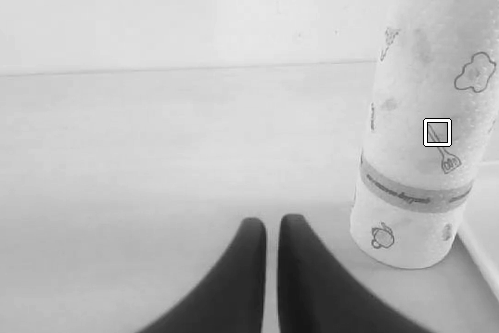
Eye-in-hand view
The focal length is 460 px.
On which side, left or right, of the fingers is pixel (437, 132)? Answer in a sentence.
To grasp pixel (437, 132), the jaws have to slide right.
